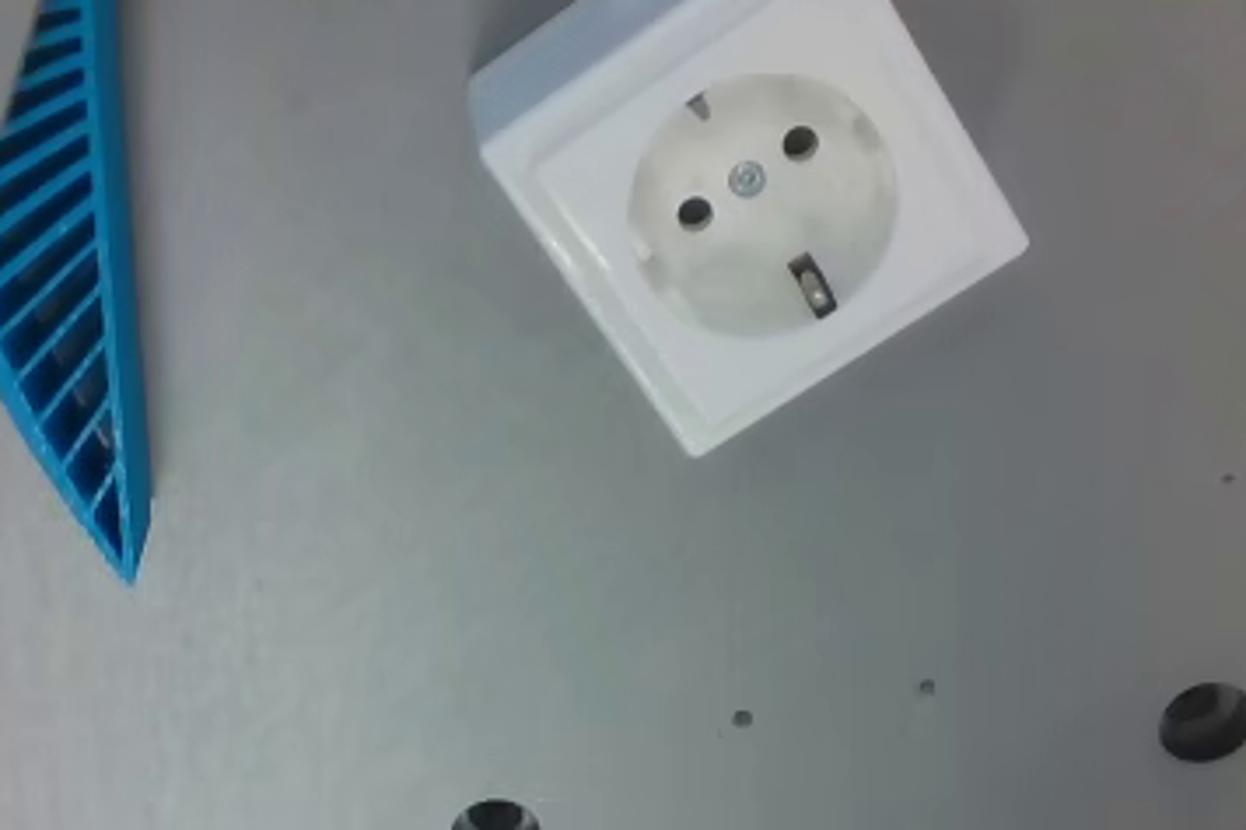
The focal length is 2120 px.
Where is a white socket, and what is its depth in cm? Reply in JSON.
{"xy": [722, 141], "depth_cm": 32.3}
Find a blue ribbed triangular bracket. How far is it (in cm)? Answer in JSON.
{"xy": [22, 204], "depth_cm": 33.0}
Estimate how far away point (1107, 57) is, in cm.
35.5
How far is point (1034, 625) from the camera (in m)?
0.40
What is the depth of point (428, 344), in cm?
37.4
